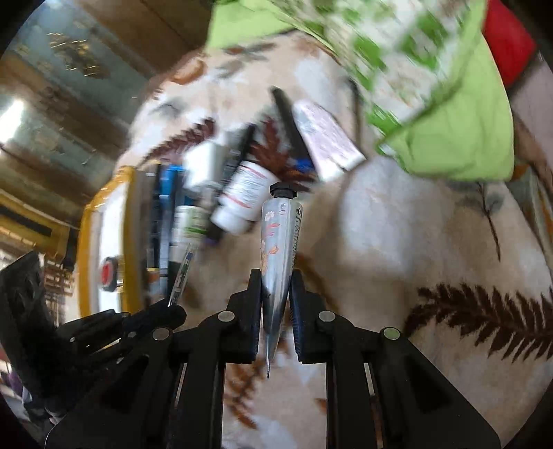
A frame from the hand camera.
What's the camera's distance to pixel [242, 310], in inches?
3.3 inches
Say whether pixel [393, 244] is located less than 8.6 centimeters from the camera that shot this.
no
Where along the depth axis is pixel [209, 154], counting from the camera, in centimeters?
21.7 centimeters
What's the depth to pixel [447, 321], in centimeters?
9.5 centimeters
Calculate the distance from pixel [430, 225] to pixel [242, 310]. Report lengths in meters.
0.134 meters
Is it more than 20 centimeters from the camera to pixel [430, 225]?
no
